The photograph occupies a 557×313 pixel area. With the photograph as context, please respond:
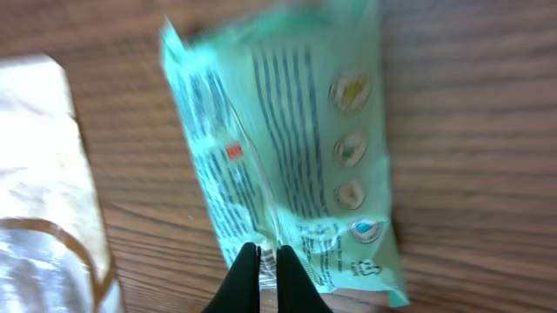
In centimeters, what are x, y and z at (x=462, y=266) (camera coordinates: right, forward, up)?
(8.3, 12.4, -4.9)

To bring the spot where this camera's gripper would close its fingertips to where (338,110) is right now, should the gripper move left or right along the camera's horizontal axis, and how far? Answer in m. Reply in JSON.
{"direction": "right", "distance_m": 0.025}

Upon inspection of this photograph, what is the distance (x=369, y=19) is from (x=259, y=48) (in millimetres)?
41

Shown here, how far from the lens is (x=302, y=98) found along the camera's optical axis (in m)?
0.11

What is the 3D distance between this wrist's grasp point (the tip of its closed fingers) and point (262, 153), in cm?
4.5

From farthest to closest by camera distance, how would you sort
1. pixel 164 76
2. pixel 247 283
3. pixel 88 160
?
pixel 88 160 → pixel 164 76 → pixel 247 283

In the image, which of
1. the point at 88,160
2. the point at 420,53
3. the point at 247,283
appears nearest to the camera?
the point at 247,283

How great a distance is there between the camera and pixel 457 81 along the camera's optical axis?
4.02 inches

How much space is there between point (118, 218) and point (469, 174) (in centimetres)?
17.4

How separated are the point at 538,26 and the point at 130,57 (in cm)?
15.6

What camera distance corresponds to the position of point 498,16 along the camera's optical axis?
94mm

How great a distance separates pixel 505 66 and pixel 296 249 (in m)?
0.11

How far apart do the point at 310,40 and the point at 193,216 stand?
0.10 metres

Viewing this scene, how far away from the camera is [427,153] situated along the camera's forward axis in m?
0.11

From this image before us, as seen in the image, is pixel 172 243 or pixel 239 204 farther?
pixel 172 243

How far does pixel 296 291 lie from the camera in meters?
0.06

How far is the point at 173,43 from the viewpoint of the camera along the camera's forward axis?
0.12 meters

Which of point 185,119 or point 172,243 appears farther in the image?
point 172,243

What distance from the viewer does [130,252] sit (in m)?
0.16

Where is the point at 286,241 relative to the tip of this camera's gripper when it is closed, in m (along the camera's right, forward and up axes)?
(0.005, 0.037, -0.005)

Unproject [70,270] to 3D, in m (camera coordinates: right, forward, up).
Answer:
(-0.116, 0.157, -0.065)

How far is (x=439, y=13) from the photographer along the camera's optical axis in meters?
0.10

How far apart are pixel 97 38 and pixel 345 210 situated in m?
0.14

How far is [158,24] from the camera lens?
0.390 feet

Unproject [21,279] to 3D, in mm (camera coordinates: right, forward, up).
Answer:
(-136, 149, -66)

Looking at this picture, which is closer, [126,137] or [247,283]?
[247,283]

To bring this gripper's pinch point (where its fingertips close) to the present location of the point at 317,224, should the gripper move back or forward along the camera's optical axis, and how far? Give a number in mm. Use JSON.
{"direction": "forward", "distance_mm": 31}
